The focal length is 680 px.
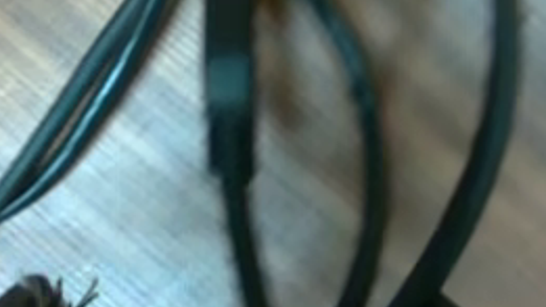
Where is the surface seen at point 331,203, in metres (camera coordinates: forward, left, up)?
(0.137, -0.011, -0.010)

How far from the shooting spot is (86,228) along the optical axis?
0.15m

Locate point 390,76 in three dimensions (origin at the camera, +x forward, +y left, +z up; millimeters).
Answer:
(129, -22, 15)

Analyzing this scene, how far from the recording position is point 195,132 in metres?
0.14

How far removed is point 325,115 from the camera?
0.435ft

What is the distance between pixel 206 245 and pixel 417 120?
5.0 centimetres

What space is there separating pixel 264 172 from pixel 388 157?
0.96 inches

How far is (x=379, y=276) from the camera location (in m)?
0.14

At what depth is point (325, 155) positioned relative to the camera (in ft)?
0.44

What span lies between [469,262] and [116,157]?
0.07 meters

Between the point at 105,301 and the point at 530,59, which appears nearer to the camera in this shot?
the point at 530,59

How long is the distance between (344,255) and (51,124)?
6.5cm

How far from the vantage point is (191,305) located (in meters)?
0.15

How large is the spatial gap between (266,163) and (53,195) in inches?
1.85

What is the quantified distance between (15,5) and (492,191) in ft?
0.33

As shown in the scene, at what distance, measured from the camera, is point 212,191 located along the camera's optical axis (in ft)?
0.46

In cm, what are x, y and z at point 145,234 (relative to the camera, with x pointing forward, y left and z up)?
(14.5, 2.7, -1.7)

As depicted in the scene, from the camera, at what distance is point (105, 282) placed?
0.15 m

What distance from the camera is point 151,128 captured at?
0.14 m
